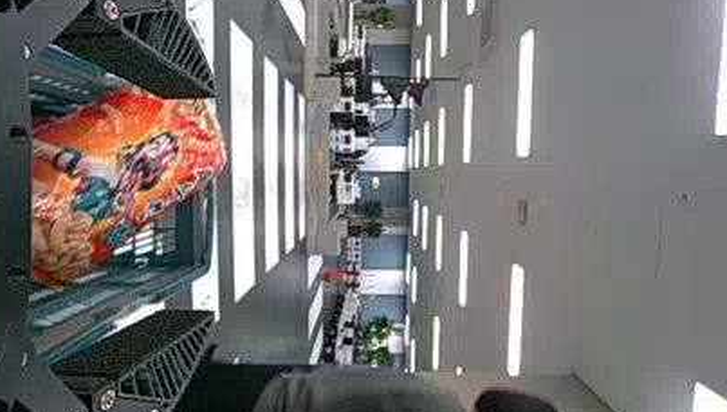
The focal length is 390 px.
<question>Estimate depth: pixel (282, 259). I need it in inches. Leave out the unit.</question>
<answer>190.8</answer>
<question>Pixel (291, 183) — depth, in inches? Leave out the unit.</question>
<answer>206.8</answer>
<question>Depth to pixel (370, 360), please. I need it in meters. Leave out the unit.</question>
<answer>10.379</answer>
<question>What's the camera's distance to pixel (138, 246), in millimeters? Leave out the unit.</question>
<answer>475</answer>
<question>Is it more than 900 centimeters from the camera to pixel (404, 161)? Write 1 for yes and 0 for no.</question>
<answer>1</answer>
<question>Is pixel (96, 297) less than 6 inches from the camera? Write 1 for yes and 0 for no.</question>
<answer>0</answer>
